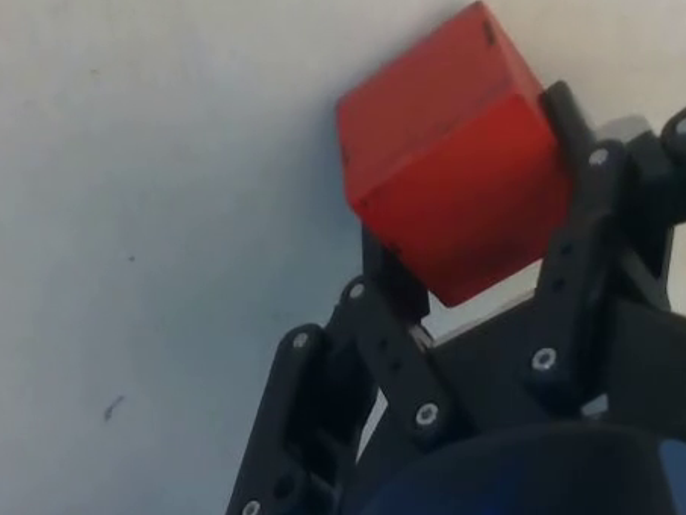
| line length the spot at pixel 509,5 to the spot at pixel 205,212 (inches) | 4.4 |
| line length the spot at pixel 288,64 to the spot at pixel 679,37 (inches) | 4.4 |
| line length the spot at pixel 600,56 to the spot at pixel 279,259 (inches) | 4.7 |
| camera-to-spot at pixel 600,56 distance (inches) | 10.8 |
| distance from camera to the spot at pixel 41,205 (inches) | 11.5 |
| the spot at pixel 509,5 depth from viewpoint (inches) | 10.4 |
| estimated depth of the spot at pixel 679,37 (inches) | 10.7 |
